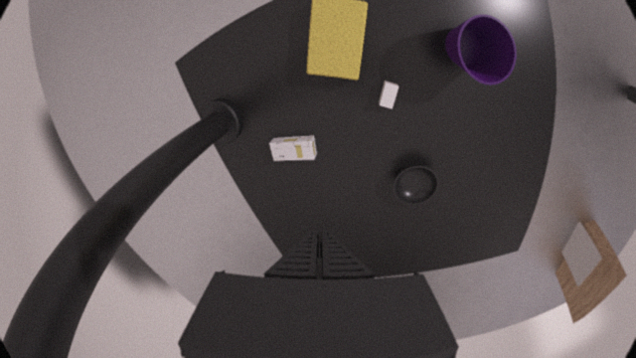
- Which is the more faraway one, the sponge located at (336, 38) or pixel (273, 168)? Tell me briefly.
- Pixel (273, 168) is more distant.
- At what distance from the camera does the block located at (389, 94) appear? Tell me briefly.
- Looks like 0.297 meters.
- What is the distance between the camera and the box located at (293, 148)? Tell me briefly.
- About 0.375 meters from the camera.
